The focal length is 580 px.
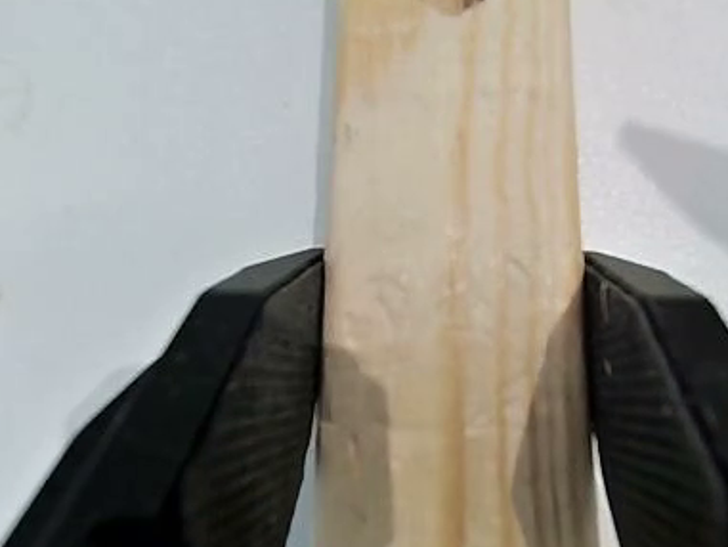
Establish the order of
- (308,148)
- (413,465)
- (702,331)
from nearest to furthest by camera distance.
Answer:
(702,331), (413,465), (308,148)

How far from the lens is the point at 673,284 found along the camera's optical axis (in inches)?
2.73

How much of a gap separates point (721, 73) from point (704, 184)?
27 mm

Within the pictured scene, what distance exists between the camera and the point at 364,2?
0.322 feet

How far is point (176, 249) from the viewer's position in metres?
0.12

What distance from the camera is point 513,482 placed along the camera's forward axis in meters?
0.08

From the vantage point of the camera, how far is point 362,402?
3.32 inches

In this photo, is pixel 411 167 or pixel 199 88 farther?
pixel 199 88

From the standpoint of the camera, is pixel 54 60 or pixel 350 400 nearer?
pixel 350 400

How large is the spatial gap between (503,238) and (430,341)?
0.061ft

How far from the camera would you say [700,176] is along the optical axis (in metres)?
0.11

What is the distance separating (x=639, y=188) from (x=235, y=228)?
83 millimetres

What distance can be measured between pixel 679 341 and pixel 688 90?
82 mm

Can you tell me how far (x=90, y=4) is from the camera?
131 millimetres

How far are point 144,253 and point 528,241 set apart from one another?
0.250 ft

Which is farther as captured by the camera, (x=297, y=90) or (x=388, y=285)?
(x=297, y=90)

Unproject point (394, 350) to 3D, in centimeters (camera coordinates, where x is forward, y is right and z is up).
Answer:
(8.4, 0.5, -1.1)

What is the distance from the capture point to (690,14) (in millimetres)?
120

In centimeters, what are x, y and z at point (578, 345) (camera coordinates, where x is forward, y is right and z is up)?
(8.0, 3.1, -1.0)

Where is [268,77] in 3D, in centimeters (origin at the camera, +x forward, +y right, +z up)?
(12.3, -1.9, 4.1)

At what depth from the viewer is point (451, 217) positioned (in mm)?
86

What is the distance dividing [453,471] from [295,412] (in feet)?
0.08

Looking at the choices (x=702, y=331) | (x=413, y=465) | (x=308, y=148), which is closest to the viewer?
(x=702, y=331)
